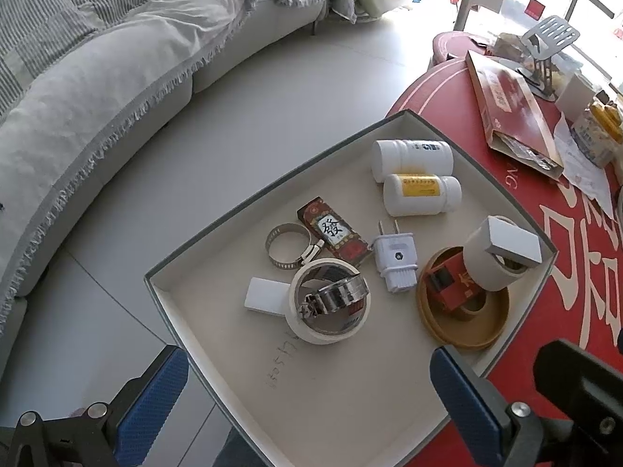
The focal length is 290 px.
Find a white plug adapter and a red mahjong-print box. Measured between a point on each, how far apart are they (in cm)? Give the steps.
White plug adapter: at (394, 254), depth ≈ 20.2 cm
Red mahjong-print box: at (332, 231), depth ≈ 21.7 cm
Offset in the image plane ≈ 4.7 cm
Depth offset = 21.7 − 20.2 = 1.5 cm
Total distance = √(offset in the image plane² + depth offset²) = √(4.7² + 1.5²) = 4.9 cm
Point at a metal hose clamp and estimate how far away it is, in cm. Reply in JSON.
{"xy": [285, 245], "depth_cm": 22.4}
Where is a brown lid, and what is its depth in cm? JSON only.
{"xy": [462, 312], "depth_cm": 18.7}
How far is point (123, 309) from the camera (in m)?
0.64
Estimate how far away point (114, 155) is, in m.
0.56
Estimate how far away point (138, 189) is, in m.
0.77
